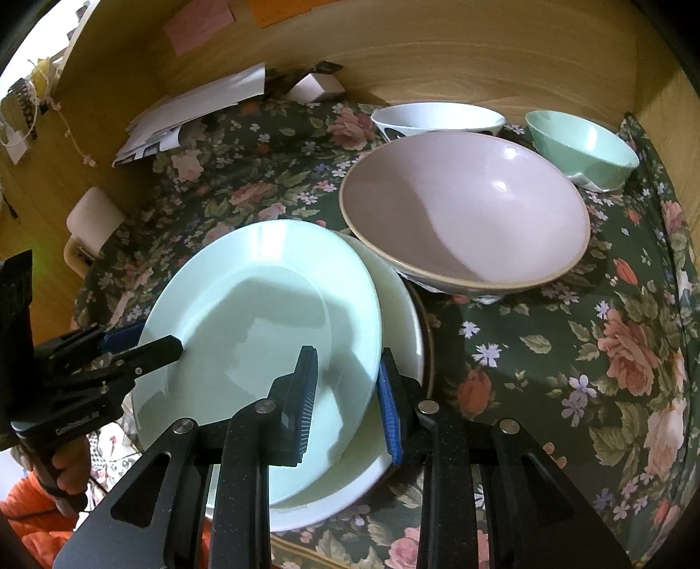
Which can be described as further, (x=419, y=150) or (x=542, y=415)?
(x=419, y=150)

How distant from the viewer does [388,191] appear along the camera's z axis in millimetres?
187

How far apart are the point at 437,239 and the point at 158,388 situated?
225mm

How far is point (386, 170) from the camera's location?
18.8cm

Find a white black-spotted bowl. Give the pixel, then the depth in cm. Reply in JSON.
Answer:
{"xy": [438, 116], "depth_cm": 27.0}

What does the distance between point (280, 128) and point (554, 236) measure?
302mm

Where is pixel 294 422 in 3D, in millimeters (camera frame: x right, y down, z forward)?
(-14, 39, 73)

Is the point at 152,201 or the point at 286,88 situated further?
the point at 152,201

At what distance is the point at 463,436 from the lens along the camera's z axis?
0.062m

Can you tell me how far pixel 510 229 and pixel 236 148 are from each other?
32.1 cm

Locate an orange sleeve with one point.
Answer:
[26,517]

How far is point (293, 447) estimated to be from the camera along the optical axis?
65mm

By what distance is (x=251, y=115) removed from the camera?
0.262 meters

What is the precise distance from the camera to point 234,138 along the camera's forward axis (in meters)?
0.283

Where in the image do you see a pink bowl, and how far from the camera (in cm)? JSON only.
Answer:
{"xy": [464, 210], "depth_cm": 18.8}

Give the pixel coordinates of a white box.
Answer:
[94, 219]

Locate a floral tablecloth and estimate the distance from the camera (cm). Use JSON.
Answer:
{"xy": [569, 350], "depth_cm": 11.0}

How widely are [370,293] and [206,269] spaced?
13.7 centimetres

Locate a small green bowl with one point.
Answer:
(586, 145)

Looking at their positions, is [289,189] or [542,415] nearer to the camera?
[542,415]

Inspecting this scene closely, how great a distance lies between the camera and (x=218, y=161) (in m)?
0.309

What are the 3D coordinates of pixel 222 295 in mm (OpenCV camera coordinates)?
(-87, 4, 183)

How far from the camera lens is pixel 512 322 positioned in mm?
133
